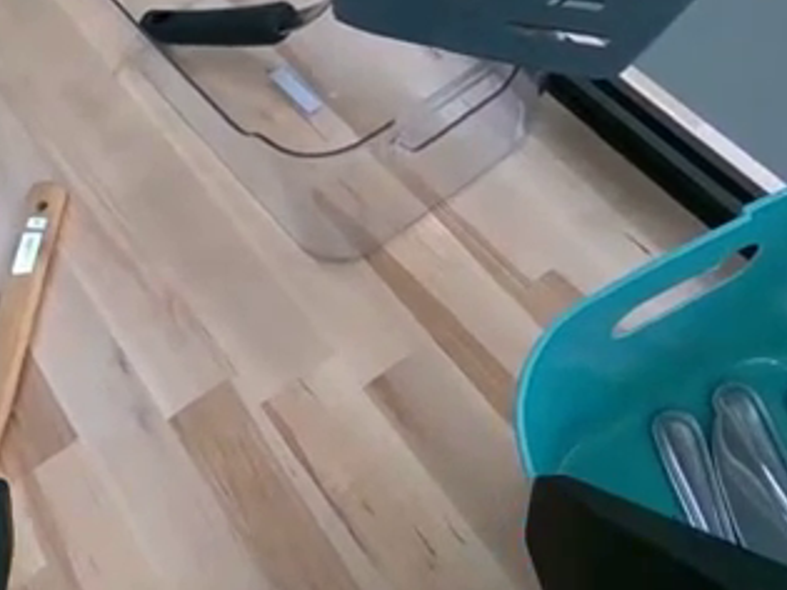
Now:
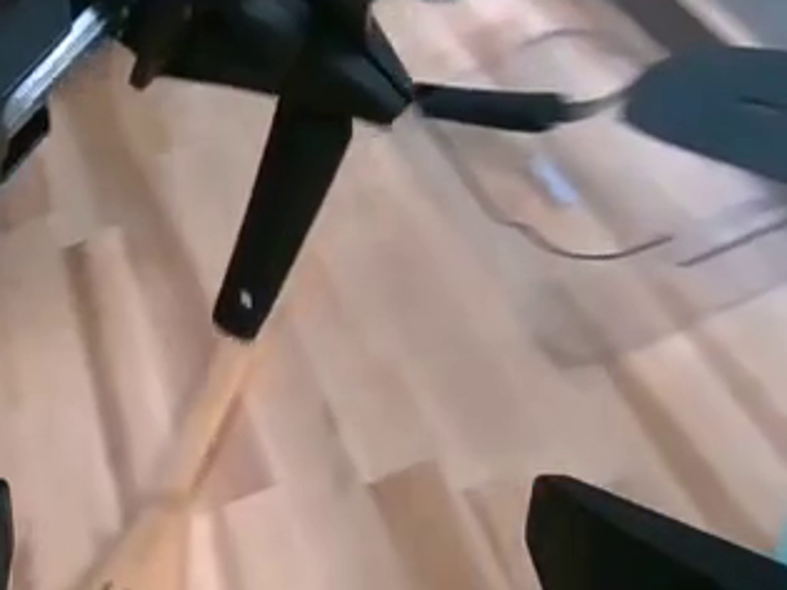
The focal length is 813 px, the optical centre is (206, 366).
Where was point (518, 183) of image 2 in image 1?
[266, 97]
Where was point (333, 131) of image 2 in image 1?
moved
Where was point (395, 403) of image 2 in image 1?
[183, 333]
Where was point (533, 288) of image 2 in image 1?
[291, 197]
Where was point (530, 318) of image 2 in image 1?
[296, 227]
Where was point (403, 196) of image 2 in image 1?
[159, 127]
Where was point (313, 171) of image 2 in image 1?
moved
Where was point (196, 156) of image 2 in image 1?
out of view
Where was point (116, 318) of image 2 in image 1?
out of view
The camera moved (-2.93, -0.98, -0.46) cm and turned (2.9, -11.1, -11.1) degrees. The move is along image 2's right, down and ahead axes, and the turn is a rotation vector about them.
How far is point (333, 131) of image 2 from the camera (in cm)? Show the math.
Match in image 1: it moved, so can't triangulate
Estimated depth ≈ 26.4 cm
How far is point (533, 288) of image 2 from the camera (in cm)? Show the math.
Match in image 1: (291, 197)
Lens distortion: small
Without the rotation = (291, 197) rotated by (-2.9, 11.1, 11.1) degrees = (482, 269)
Parallax in x = 482 − 533 = -51 px
Pixels from centre = 482 − 206 = 276 px
Depth = (focal length × move right − pixels from centre × move ahead) ÷ parallax = (813 × (-2.93) − 276 × (-0.46)) ÷ (-51) = (-2382.09 − (-126.96)) ÷ (-51) = -2255.13 ÷ (-51) = 44.2 cm
